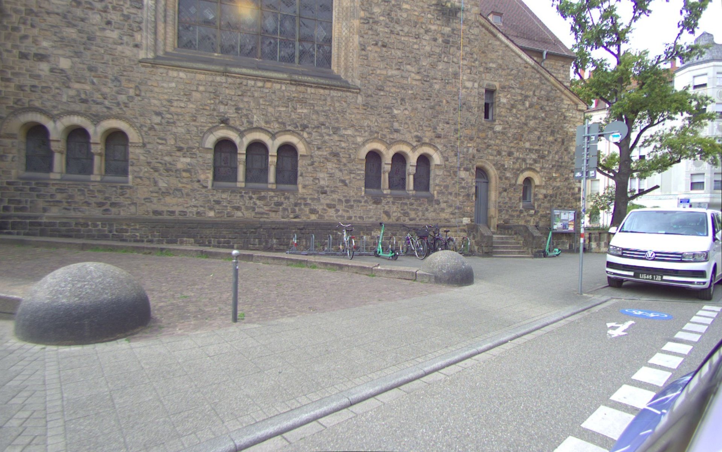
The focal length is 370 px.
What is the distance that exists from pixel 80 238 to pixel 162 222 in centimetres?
218

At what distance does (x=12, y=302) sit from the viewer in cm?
440

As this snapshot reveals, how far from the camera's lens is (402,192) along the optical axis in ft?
46.5

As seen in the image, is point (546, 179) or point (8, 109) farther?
point (546, 179)

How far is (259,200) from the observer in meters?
12.8

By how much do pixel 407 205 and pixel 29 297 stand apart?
1164cm

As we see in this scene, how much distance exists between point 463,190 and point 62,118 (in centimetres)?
1369

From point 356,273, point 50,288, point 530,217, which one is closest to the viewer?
point 50,288

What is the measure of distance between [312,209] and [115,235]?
6.17 meters

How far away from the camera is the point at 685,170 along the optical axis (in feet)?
136

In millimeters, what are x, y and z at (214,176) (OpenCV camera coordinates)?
(-4827, -1489, 12691)

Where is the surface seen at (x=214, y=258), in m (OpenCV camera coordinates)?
(-3.65, 0.92, 9.64)

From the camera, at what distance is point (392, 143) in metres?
14.0

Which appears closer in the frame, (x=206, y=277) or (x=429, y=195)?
(x=206, y=277)

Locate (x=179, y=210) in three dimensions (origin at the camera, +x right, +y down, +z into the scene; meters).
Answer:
(-5.71, -0.35, 12.05)

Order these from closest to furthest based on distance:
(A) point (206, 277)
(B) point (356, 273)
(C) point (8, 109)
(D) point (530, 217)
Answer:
(A) point (206, 277) → (B) point (356, 273) → (C) point (8, 109) → (D) point (530, 217)

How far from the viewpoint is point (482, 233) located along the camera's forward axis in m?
14.0

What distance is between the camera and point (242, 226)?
491 inches

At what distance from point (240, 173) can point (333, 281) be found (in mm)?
6441

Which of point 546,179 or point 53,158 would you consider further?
point 546,179

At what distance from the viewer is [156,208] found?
11903 mm

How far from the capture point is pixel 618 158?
3791 cm

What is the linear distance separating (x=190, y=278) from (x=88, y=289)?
3042mm
